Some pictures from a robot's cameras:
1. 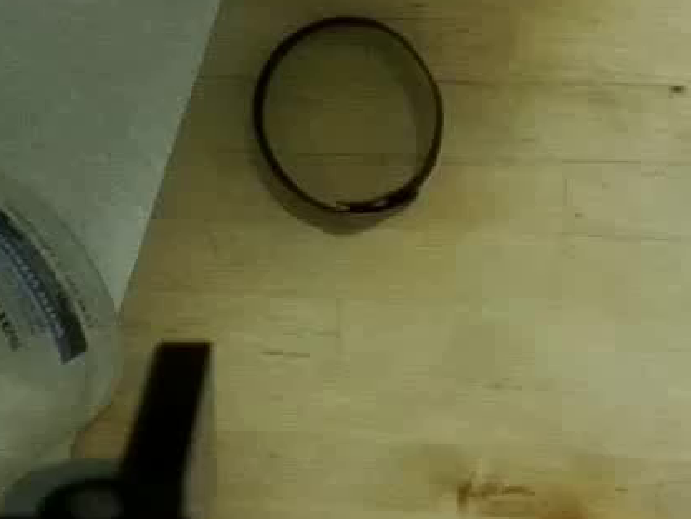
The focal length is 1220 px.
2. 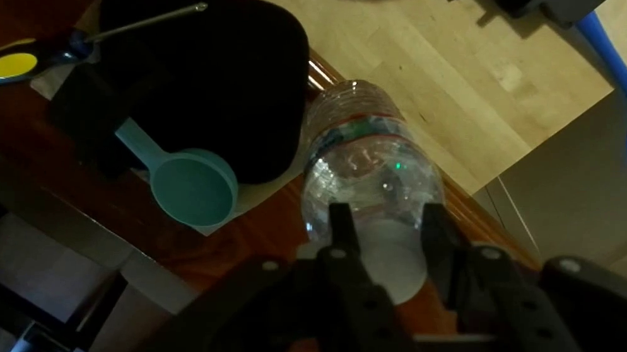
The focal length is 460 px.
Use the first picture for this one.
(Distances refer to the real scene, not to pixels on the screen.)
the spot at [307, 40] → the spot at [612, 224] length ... 11 cm.
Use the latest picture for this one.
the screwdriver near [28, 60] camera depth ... 35 cm.
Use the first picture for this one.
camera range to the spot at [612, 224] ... 37 cm.
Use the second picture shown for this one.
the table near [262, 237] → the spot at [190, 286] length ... 10 cm.
